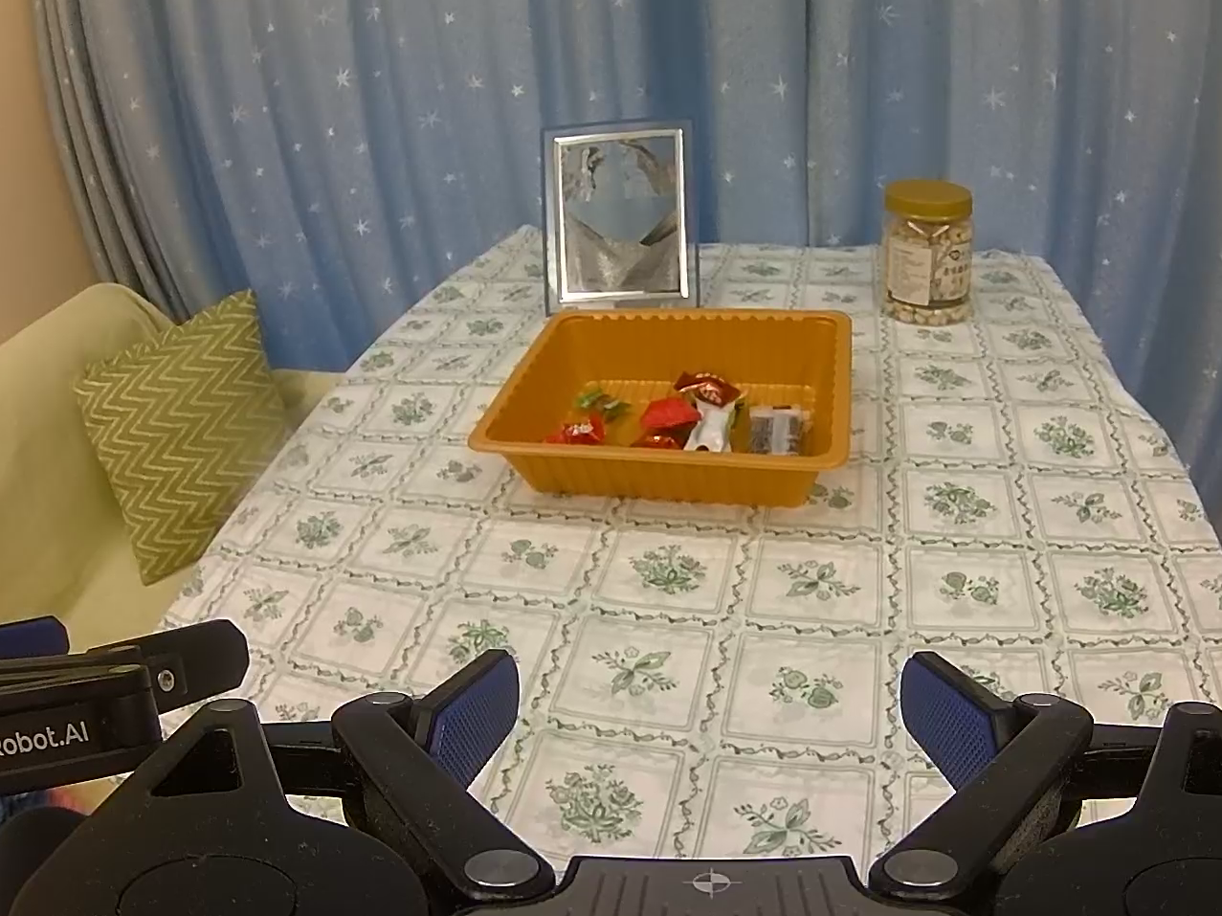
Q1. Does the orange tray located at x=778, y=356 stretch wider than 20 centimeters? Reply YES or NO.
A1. YES

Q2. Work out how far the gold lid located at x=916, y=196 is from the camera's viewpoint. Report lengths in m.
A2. The estimated depth of the gold lid located at x=916, y=196 from the camera is 0.672 meters.

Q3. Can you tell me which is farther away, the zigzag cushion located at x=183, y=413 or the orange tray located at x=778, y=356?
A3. Checking the zigzag cushion located at x=183, y=413 against the orange tray located at x=778, y=356, the farther from the camera turns out to be the zigzag cushion.

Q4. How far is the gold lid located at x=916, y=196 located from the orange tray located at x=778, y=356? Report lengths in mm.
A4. The segment joining the gold lid located at x=916, y=196 and the orange tray located at x=778, y=356 has a length of 241 millimeters.

